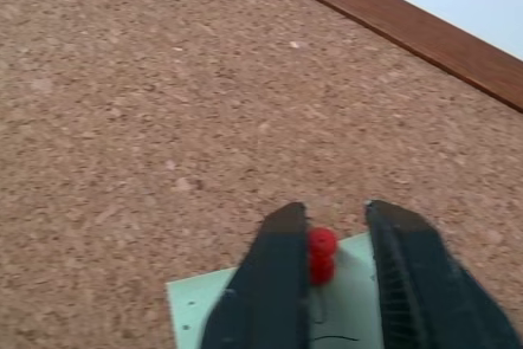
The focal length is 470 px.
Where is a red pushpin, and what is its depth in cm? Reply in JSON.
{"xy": [321, 253], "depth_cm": 9.9}
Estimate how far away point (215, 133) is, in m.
0.124
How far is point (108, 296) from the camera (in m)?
0.099
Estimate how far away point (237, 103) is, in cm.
12.9
